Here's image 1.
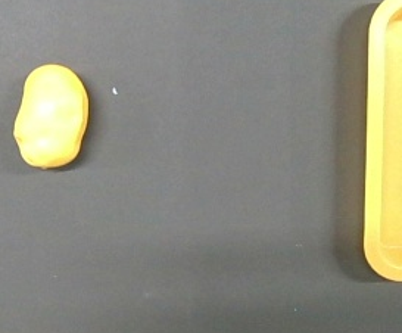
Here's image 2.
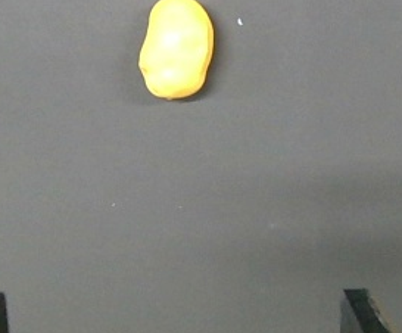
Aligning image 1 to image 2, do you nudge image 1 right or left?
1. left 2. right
2
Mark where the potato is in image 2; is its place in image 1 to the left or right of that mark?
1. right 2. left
2
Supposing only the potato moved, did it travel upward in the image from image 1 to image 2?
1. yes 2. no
1
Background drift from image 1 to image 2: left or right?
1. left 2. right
2
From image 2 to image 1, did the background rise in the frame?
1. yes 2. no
2
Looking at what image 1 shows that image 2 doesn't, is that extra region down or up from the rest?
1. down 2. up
2
